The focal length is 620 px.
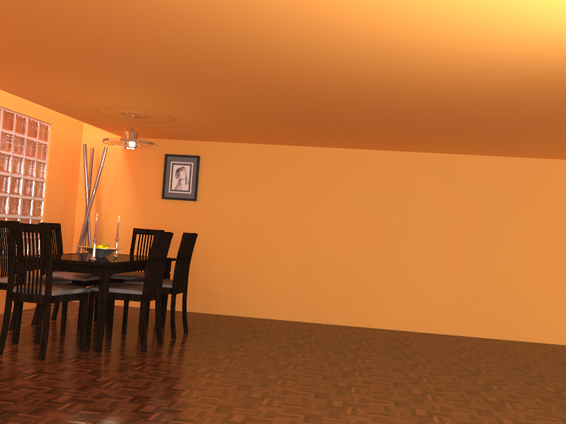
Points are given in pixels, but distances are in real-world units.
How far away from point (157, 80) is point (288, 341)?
2284 mm

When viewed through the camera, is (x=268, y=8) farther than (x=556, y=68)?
No

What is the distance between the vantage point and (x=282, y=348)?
455cm

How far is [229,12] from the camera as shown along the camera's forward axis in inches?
97.1

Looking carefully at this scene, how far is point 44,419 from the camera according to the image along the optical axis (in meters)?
2.61

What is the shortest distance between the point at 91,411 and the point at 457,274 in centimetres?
391

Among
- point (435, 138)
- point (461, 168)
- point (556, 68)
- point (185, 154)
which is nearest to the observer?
point (556, 68)

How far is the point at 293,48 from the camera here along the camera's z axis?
2874 millimetres

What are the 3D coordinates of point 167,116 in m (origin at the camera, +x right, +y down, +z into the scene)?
(-0.92, -0.76, 4.96)

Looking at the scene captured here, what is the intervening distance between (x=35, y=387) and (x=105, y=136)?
12.2ft

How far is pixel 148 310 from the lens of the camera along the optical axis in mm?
5120

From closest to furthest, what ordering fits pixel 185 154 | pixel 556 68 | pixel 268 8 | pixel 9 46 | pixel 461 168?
pixel 268 8
pixel 556 68
pixel 9 46
pixel 461 168
pixel 185 154

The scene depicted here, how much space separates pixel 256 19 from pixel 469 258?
12.9 ft

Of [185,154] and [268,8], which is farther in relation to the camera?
[185,154]

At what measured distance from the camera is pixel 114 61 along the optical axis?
3.37 metres

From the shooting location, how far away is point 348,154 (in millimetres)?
5974

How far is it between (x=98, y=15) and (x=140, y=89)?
55.3 inches

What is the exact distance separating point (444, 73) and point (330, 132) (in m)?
2.08

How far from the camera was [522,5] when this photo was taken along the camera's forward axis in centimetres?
215

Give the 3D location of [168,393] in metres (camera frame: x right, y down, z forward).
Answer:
(-0.58, 0.92, 3.12)

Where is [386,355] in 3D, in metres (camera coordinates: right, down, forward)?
(0.76, 1.06, 4.53)

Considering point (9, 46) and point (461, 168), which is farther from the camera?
point (461, 168)

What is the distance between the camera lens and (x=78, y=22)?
9.04ft
